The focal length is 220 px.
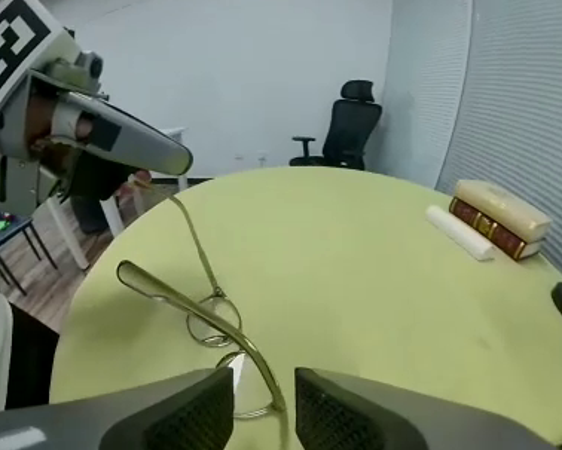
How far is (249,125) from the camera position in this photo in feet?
7.657

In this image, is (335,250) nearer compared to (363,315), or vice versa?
(363,315)

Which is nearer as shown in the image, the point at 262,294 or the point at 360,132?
the point at 262,294

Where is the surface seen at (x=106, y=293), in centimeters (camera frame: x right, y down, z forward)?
(-21.5, 7.9, 22.1)

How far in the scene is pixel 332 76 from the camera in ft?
6.716

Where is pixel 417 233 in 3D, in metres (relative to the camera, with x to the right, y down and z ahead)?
(0.267, 0.012, 0.409)

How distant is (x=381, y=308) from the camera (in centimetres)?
24.0

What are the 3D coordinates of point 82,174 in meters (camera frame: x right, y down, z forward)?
(-0.160, -0.046, 0.144)

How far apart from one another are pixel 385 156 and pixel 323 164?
0.569 meters

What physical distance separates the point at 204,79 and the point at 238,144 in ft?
2.582

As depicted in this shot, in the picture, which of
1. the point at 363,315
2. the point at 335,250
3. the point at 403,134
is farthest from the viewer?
the point at 403,134

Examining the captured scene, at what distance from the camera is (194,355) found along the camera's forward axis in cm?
17.2

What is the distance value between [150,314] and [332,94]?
248.7 cm

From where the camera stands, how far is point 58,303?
0.961 meters

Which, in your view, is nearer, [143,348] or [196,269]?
[143,348]

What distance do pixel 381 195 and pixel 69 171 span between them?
2.021 ft

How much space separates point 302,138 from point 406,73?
1.053m

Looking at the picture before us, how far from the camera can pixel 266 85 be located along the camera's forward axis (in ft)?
6.975

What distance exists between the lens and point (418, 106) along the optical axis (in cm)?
136.3

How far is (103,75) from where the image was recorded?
6.461ft

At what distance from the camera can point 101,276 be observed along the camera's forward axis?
24.4 cm

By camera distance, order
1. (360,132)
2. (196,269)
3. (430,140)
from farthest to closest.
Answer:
(360,132) → (430,140) → (196,269)

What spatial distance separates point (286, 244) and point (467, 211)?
0.481 metres
